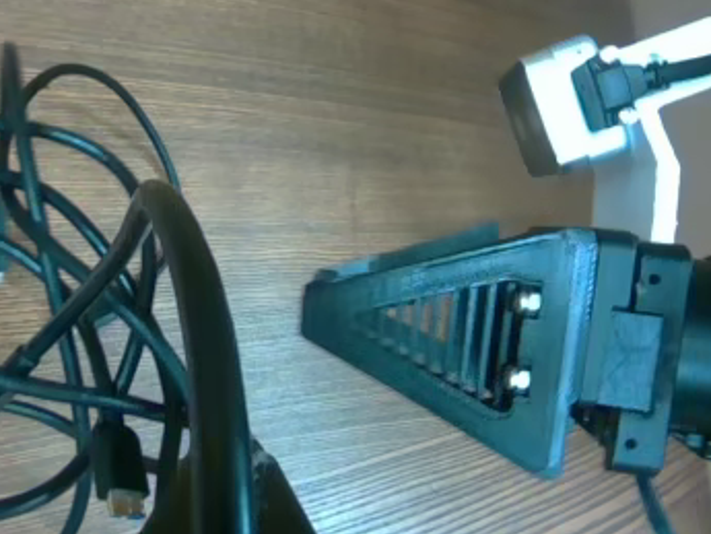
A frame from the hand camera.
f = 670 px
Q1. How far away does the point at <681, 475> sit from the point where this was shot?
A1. 31 in

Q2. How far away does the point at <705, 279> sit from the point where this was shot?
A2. 9 in

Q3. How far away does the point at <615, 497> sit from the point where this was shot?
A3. 27 in

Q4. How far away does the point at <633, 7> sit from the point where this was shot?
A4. 32 in

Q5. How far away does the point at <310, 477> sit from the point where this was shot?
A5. 18 in

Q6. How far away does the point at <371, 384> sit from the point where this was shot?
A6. 20 in

